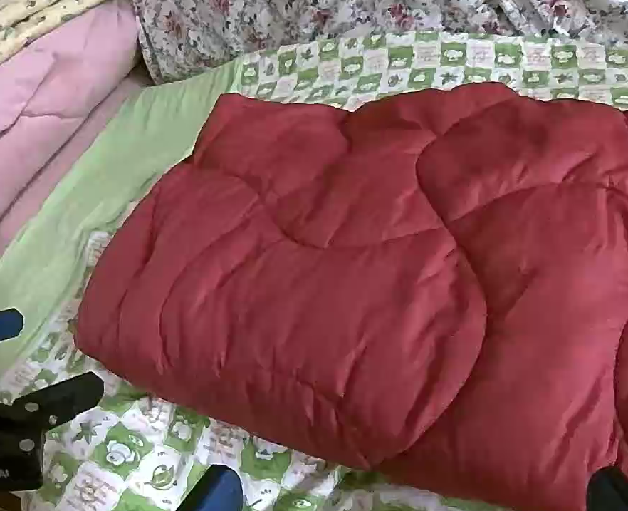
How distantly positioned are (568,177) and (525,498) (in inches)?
6.92

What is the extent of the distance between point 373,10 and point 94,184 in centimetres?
55.6

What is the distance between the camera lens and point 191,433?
317 mm

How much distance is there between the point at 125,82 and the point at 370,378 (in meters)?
0.987

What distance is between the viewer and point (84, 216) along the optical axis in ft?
2.155

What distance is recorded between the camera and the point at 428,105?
12.54 inches

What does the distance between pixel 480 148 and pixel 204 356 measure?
0.687ft

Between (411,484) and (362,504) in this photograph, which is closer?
(411,484)

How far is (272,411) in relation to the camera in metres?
0.220

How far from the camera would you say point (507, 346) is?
16.7 cm

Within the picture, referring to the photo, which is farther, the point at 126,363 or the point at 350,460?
the point at 126,363

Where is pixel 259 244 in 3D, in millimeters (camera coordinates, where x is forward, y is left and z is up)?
(273, 34, 7)

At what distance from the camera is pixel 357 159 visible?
297 mm

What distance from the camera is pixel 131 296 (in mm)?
309

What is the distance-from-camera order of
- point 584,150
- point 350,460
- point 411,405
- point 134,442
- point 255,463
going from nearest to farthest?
point 411,405
point 350,460
point 584,150
point 255,463
point 134,442

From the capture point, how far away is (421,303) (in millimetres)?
197

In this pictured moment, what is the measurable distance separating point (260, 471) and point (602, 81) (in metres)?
0.592

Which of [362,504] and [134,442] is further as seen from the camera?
[134,442]

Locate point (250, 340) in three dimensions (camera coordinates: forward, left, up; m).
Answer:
(0.229, 0.035, -0.044)

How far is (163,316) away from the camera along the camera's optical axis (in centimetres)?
27.9

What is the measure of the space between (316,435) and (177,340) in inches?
4.33

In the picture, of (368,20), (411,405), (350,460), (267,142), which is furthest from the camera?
(368,20)

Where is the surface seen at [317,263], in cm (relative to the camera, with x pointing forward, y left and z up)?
(23.8, -0.2, -0.4)
